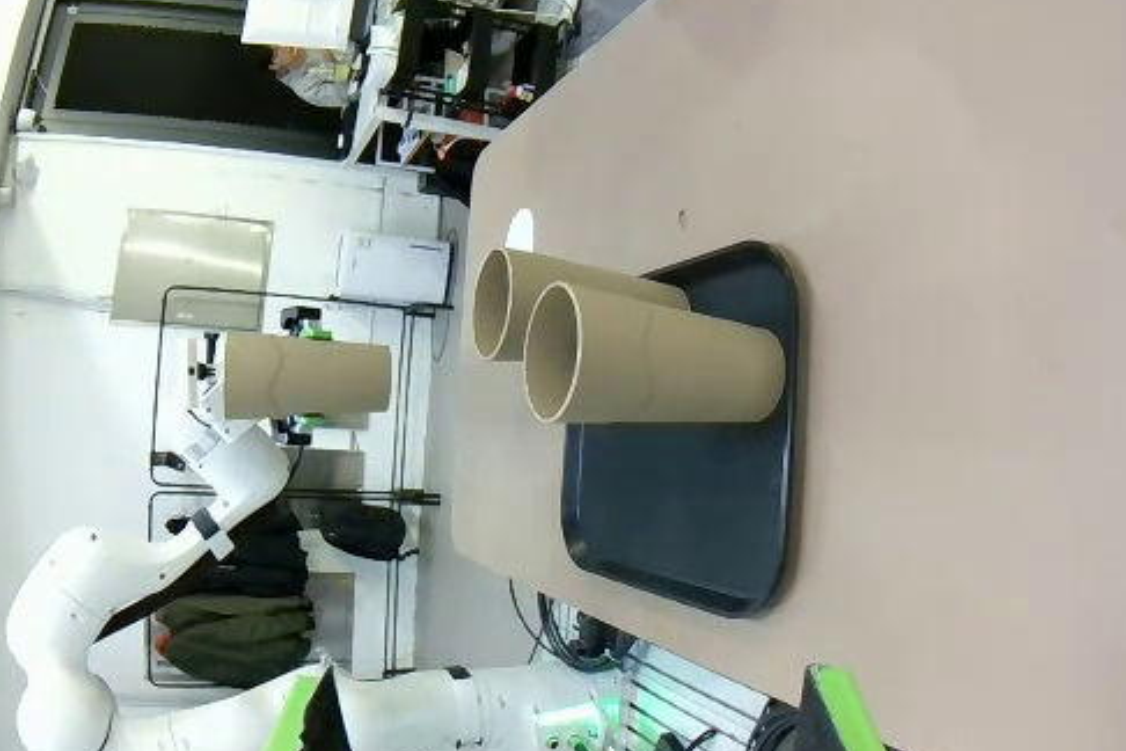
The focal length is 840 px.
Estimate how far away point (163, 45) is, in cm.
388.5
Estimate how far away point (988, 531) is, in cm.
38.6
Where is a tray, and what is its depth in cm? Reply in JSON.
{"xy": [677, 511], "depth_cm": 65.8}
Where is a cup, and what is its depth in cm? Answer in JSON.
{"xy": [610, 360], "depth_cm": 47.9}
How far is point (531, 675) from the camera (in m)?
1.047
